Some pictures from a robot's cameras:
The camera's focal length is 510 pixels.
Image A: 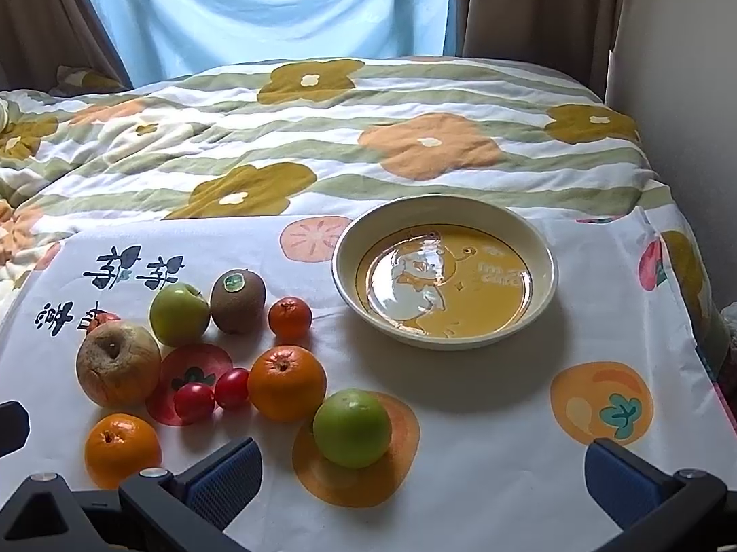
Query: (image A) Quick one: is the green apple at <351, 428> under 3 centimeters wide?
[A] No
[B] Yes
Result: [A]
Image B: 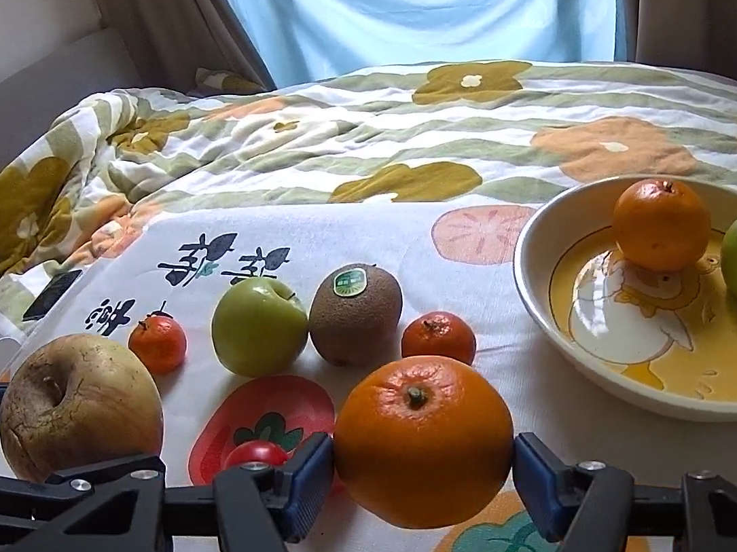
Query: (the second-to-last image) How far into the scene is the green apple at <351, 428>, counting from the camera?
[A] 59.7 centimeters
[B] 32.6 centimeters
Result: [B]
